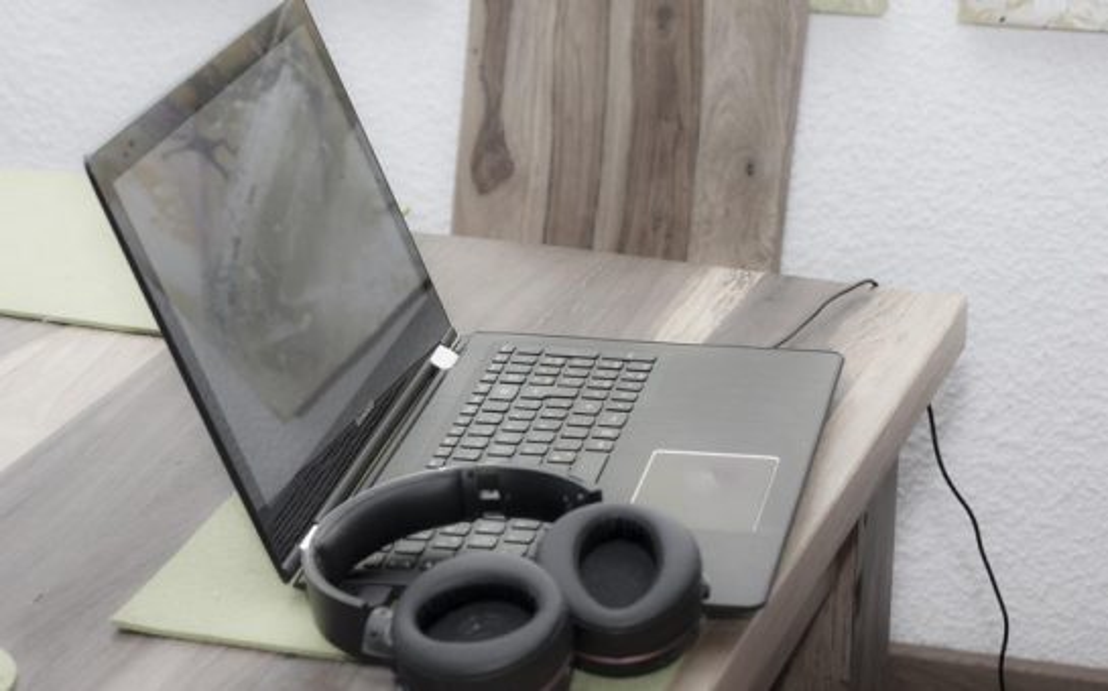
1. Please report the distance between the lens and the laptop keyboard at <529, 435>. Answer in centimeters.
160.5 centimeters
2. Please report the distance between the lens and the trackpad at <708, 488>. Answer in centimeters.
152.3 centimeters
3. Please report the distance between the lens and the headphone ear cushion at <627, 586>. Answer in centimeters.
139.2 centimeters
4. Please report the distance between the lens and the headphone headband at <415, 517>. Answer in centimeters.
146.7 centimeters
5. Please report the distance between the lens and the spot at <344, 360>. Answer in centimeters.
159.9 centimeters
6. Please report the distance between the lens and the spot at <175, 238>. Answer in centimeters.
145.2 centimeters
